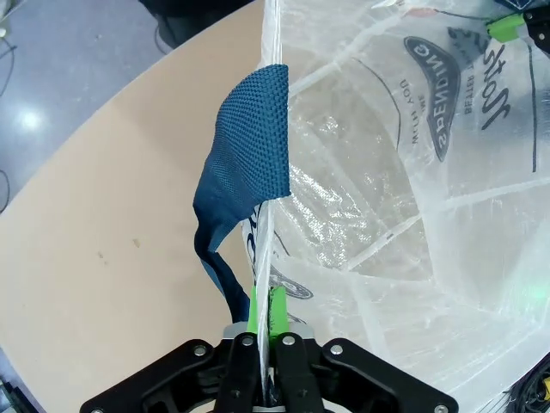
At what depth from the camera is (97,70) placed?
4.013ft

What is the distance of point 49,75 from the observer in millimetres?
1220

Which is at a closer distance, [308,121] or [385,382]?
[385,382]

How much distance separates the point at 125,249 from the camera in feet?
1.25

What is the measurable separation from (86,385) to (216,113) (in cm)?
46.1

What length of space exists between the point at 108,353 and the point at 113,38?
1548mm

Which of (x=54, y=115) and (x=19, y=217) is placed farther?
(x=54, y=115)

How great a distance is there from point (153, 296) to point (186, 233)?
0.10 meters

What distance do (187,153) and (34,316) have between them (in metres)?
0.37

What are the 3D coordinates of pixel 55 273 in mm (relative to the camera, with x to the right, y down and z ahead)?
(-342, 76, 379)

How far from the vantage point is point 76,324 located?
37.9 cm

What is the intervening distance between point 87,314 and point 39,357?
15.8 centimetres

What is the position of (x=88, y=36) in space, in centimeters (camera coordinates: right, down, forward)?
(-104.2, -100.2, 122.7)

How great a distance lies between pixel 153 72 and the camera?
38.1cm

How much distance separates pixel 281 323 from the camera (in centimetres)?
11.4

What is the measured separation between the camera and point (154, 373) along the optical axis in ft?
0.27

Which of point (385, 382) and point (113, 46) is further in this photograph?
point (113, 46)

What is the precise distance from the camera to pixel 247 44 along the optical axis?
0.38 m

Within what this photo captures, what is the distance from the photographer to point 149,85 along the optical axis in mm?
381

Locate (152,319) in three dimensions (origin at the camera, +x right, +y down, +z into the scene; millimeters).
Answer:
(-174, 130, 380)

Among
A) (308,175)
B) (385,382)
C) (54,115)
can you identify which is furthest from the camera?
(54,115)

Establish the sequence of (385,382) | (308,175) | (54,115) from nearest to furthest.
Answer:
1. (385,382)
2. (308,175)
3. (54,115)

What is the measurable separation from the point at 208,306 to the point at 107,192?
209mm
